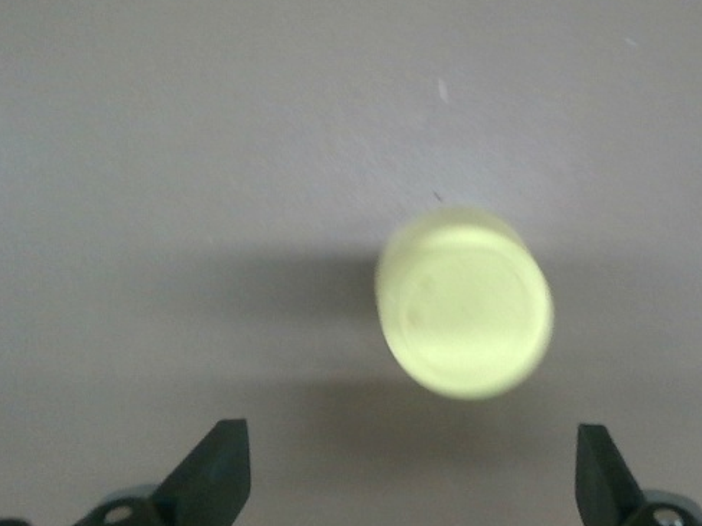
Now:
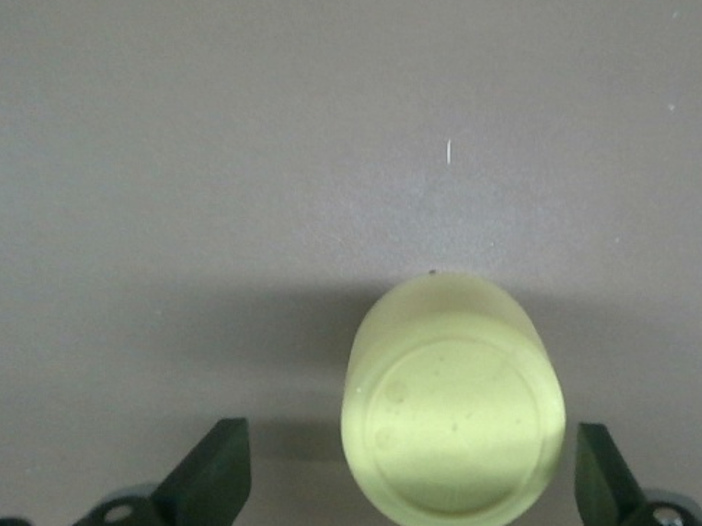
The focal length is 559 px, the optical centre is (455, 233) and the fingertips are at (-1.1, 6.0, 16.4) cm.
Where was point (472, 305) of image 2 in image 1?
[477, 220]
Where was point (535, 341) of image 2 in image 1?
[533, 260]
